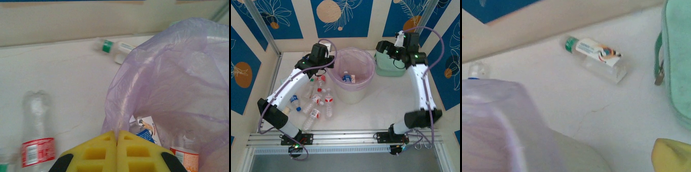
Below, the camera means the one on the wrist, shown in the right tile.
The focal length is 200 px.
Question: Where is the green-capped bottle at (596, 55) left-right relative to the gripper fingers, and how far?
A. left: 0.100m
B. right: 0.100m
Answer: B

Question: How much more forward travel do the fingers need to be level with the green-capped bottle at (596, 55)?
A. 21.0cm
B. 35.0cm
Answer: B

